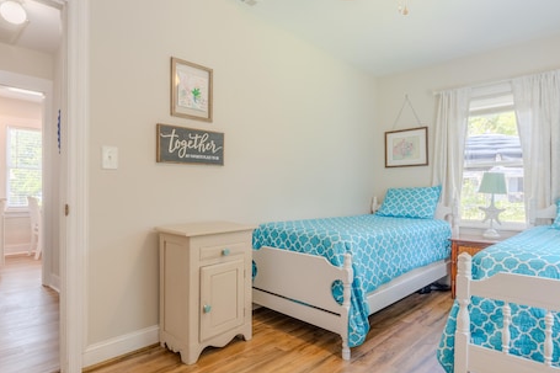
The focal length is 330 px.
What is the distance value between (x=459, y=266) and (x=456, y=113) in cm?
245

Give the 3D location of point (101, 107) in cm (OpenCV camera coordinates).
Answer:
(-100, -45, 201)

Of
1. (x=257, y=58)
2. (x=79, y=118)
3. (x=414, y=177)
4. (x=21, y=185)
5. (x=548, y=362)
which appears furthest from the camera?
(x=21, y=185)

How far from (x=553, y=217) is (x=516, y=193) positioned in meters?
0.39

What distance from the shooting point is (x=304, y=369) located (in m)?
1.83

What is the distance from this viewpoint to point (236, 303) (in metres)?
2.13

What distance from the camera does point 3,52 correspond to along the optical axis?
3.40 metres

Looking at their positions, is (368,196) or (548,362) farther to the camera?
(368,196)

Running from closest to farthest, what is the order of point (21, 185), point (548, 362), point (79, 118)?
point (548, 362) → point (79, 118) → point (21, 185)

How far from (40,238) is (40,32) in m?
3.18

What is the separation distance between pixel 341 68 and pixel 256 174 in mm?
1716

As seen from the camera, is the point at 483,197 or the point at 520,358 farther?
the point at 483,197

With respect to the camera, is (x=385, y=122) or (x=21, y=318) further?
(x=385, y=122)

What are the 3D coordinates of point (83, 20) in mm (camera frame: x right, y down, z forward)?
(-1063, -912, 1931)

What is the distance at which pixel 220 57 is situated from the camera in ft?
8.42

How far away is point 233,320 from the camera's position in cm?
211

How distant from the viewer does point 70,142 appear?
1903 mm

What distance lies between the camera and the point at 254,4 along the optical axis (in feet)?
8.53

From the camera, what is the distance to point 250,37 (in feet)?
9.01

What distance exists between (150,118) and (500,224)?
3.17 m

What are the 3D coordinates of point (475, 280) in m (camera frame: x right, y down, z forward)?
(0.94, 0.45, 1.49)

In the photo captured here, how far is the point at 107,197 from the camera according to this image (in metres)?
2.04

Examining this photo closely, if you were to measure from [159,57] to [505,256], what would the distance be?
232cm
